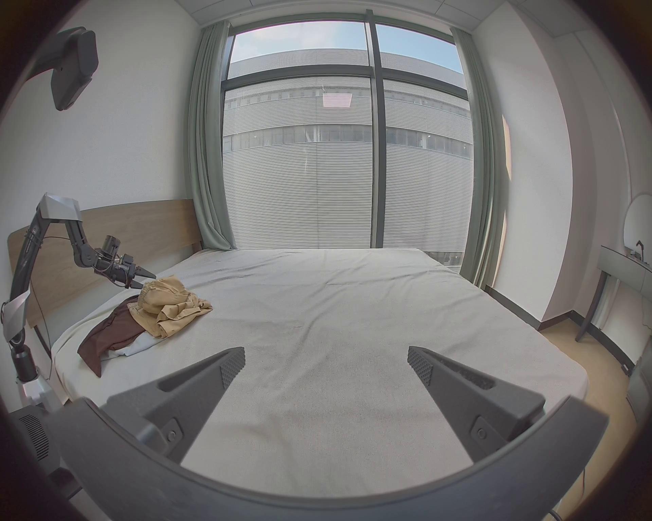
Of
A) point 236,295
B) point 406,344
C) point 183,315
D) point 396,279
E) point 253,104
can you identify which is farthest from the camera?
point 253,104

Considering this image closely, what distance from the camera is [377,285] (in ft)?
2.618

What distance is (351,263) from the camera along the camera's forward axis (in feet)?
3.599

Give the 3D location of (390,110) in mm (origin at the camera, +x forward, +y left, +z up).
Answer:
(1168, -557, 1287)

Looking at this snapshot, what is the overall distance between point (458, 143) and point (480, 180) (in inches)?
16.46

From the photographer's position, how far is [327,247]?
5.282 feet

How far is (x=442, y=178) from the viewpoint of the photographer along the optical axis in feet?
4.327

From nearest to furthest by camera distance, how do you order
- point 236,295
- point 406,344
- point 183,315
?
point 406,344 < point 183,315 < point 236,295

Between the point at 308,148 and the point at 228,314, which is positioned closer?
the point at 228,314

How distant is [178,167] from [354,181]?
5.076ft

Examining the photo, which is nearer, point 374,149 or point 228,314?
point 228,314

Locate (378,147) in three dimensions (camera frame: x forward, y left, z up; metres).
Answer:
(1.241, -0.426, 0.915)

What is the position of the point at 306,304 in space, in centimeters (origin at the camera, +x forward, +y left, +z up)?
(65.4, 7.3, -16.3)

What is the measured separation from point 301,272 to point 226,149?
4.571ft

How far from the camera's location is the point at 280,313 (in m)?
0.590

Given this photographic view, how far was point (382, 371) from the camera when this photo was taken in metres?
0.356

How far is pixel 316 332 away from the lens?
49.8 cm

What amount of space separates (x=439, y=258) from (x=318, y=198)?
128.7 centimetres

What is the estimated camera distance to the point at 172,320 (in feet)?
1.451

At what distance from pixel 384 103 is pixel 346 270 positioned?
4.812 feet

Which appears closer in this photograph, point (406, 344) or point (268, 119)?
point (406, 344)

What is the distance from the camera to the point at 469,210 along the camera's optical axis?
138.3 cm

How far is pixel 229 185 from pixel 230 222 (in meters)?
0.365
